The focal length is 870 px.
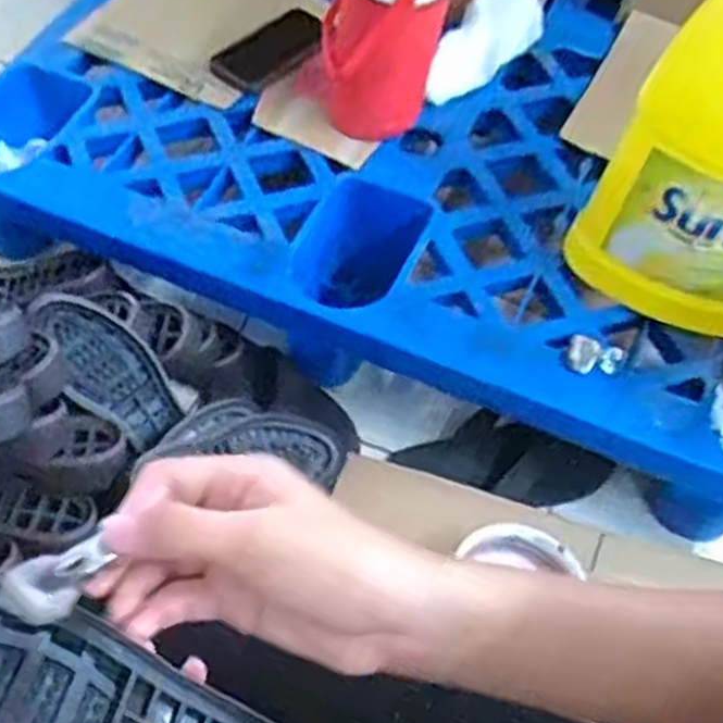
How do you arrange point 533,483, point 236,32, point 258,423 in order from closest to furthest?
1. point 258,423
2. point 533,483
3. point 236,32

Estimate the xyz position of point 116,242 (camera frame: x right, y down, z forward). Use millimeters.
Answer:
(-264, -125, 939)

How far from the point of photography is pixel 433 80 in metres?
1.155

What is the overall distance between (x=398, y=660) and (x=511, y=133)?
2.996ft

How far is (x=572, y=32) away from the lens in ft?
4.093

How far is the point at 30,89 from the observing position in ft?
3.643

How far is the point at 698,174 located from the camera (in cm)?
84.3

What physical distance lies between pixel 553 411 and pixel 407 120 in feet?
1.359

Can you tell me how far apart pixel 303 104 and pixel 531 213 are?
0.323m

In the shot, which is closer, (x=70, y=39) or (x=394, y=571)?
(x=394, y=571)

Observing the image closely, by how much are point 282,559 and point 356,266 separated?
752 mm

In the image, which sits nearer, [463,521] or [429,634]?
[429,634]

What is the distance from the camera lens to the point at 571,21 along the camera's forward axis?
4.100ft

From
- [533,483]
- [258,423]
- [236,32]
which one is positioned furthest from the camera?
[236,32]

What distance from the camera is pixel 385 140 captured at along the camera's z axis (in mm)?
1115

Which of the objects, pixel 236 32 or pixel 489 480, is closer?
pixel 489 480

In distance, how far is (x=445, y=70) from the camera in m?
1.167

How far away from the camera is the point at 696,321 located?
940 mm

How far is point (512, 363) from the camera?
911mm

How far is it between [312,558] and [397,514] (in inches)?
23.55

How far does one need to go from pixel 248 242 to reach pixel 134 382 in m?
0.208

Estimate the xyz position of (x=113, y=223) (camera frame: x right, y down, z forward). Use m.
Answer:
(-0.268, -0.145, 0.942)

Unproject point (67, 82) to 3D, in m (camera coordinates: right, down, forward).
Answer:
(-0.370, -0.341, 1.117)
